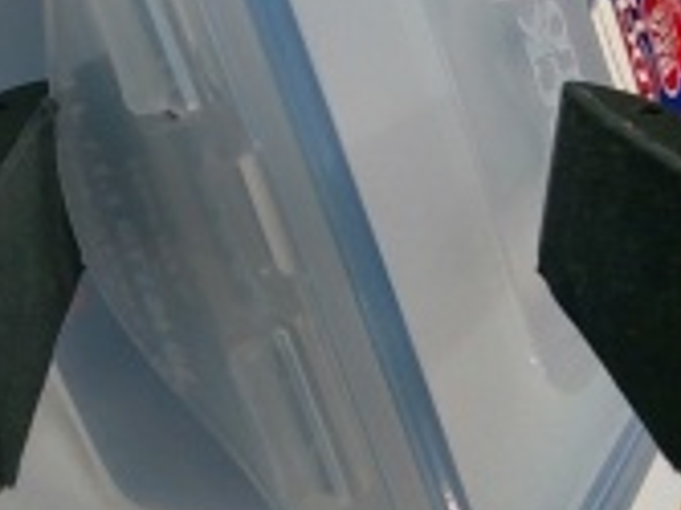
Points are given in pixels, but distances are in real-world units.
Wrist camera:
What's the spatial distance between point (169, 83) and point (393, 442)?
4.3 centimeters
what is distance of point (609, 210) to the camera
10.1 centimeters
What distance is point (393, 442) from the camera at?
9.3 centimeters
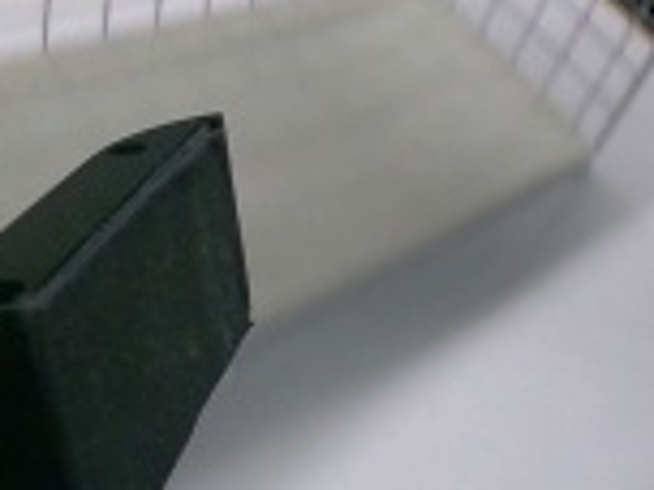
What's the spatial distance between point (256, 105) and point (92, 457)?
36.8 centimeters
what is distance of point (92, 457) to the camera
8.2 centimeters
What distance is point (342, 474) from the camera at?
34.2 centimeters
